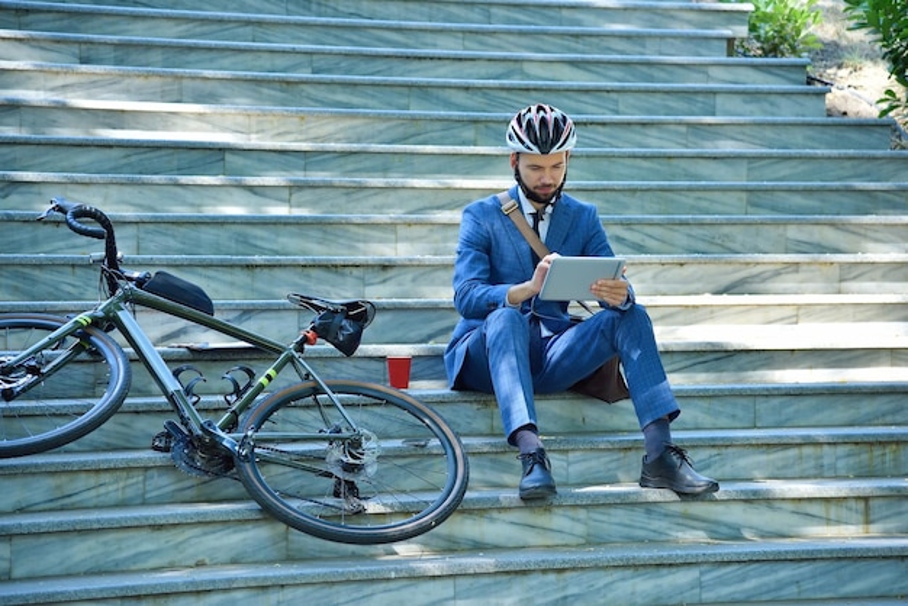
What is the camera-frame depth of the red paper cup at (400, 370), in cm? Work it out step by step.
Edges: (399, 356), (399, 389)
Real span across the line of sight ≈ 12.1 cm
Span in pixels = 389 − 356 = 33 px
Focal length ≈ 2530 px
Distance = focal length × real span ÷ span in pixels = 2530 × 12.1 ÷ 33 = 927.7 cm
